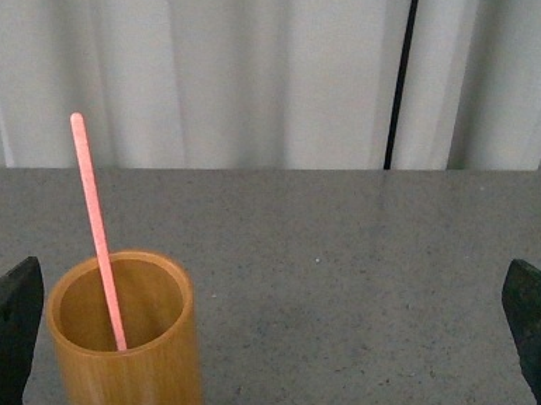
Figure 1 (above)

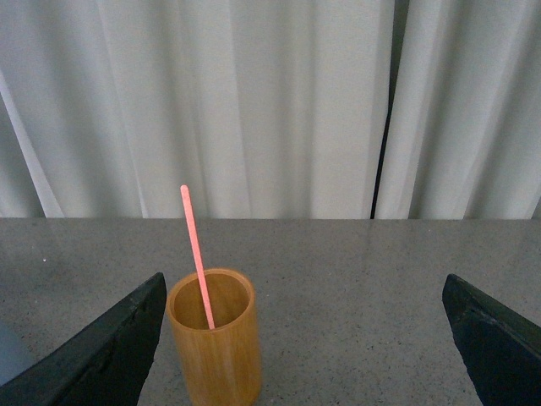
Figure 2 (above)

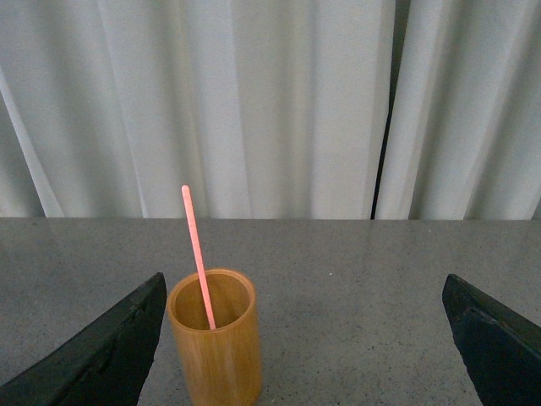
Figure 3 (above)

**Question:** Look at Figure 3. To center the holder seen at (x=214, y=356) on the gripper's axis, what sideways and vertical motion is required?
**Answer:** left: 5.5 cm / down: 17.7 cm

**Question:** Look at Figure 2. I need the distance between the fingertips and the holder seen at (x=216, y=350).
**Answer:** 20.8 cm

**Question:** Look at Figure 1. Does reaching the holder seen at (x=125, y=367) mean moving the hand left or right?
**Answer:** left

